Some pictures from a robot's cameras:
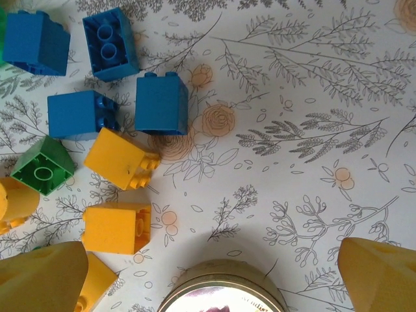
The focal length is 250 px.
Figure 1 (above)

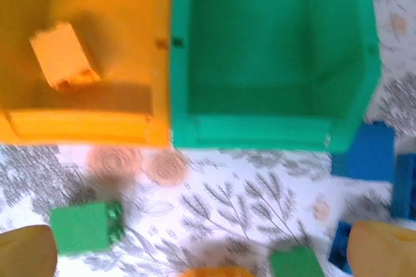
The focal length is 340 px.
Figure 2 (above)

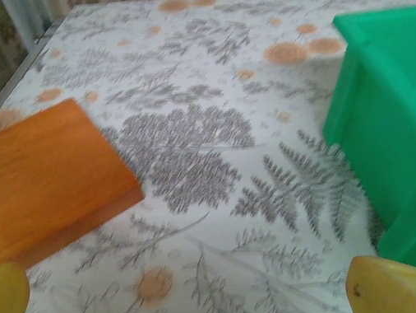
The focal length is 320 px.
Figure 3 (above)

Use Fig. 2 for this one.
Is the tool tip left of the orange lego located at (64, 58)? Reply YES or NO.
NO
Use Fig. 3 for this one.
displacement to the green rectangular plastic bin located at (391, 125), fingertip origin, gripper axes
right 0.105 m / up 0.017 m / forward 0.083 m
